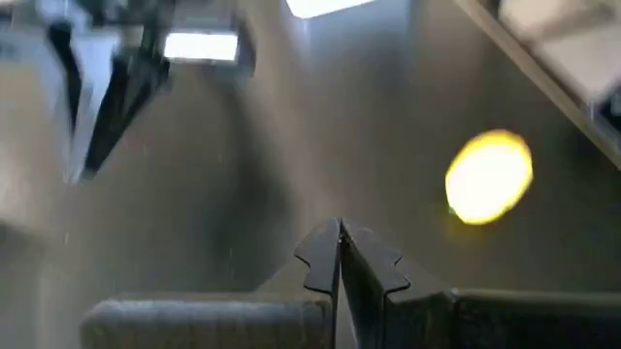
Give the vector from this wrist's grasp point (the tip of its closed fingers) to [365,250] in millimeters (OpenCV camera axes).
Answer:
(3, -1, -33)

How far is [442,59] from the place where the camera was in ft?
1.140

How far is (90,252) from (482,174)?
317 mm

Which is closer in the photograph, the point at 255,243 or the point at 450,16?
the point at 255,243

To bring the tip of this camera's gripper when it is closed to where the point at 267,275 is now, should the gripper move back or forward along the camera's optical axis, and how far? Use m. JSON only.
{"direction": "forward", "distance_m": 0.128}

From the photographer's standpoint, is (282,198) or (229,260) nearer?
(229,260)

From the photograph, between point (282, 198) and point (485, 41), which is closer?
point (282, 198)

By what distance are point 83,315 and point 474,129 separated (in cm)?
36.2

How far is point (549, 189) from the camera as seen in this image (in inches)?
10.00

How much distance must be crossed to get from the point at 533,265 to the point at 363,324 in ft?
0.697

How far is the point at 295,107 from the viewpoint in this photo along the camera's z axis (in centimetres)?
33.0

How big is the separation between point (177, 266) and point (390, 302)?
0.761ft

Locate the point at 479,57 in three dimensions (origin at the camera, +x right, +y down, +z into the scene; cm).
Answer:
(18.4, -13.2, 34.4)

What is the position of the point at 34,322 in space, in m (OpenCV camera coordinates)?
(-0.210, 0.110, 0.235)

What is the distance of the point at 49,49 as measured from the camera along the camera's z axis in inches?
6.51

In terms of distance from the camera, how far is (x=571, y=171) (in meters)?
0.261

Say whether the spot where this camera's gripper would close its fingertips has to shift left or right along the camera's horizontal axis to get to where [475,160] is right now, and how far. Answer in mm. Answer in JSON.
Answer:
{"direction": "right", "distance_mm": 110}

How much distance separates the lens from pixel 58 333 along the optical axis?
0.229m

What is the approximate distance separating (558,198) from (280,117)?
0.254m

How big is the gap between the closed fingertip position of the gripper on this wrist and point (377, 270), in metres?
0.043

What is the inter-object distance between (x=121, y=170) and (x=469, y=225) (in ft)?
1.047

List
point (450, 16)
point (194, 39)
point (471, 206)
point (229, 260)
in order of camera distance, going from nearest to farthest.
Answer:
point (194, 39)
point (471, 206)
point (229, 260)
point (450, 16)

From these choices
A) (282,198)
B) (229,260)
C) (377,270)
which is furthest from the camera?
(282,198)

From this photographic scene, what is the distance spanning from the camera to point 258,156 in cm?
30.0

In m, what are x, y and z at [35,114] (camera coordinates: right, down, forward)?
(-0.322, -0.073, 0.362)

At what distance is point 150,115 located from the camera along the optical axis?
0.343 m

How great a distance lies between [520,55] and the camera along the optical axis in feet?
1.108
